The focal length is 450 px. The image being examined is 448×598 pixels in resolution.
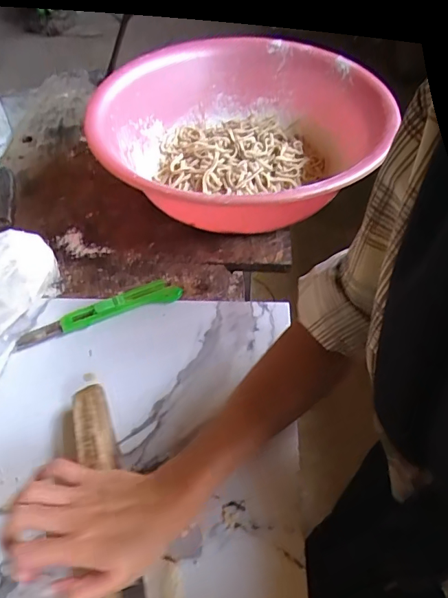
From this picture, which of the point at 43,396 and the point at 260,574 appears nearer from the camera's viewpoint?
the point at 260,574

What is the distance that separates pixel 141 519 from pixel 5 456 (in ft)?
0.570

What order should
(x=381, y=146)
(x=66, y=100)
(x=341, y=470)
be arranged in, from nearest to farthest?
(x=381, y=146) → (x=66, y=100) → (x=341, y=470)

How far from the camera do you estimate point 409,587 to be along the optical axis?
1.453 ft

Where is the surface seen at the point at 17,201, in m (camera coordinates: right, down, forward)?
(-0.303, -0.143, 0.666)

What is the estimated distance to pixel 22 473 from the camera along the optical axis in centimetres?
42.5

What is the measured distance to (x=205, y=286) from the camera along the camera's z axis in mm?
576

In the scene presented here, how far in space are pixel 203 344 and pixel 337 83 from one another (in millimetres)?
475

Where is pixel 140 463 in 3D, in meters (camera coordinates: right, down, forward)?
(-0.079, 0.155, 0.428)

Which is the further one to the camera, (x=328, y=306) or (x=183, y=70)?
(x=183, y=70)

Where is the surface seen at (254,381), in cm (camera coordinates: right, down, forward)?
(2.7, 7.2, 39.7)

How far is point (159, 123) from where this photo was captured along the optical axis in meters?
0.743

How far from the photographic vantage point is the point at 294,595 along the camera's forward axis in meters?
0.363

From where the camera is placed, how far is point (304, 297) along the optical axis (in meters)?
0.405

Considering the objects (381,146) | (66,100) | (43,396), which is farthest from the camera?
(66,100)

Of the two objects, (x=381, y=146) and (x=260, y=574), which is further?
(x=381, y=146)

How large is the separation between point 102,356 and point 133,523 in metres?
0.202

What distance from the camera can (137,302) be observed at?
1.755 ft

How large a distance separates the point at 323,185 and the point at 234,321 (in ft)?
0.607

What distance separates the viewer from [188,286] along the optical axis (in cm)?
57.6

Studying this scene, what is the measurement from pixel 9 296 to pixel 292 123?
1.743 ft

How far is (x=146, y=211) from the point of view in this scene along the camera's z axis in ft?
2.084
